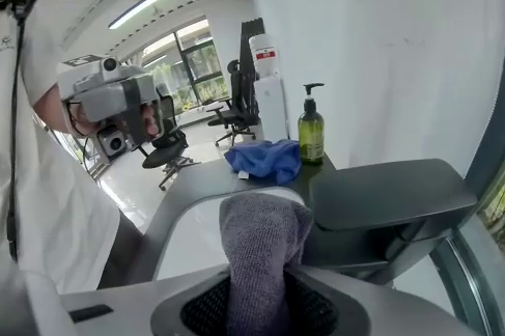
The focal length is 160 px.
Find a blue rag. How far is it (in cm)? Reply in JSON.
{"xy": [263, 160], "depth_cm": 37.1}
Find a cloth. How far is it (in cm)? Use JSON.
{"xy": [258, 263], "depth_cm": 8.4}
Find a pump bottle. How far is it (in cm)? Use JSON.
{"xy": [310, 133], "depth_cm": 32.9}
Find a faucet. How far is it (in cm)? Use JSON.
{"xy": [393, 195], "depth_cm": 6.3}
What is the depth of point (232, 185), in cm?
40.0
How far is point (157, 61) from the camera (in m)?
2.916
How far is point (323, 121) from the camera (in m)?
0.316
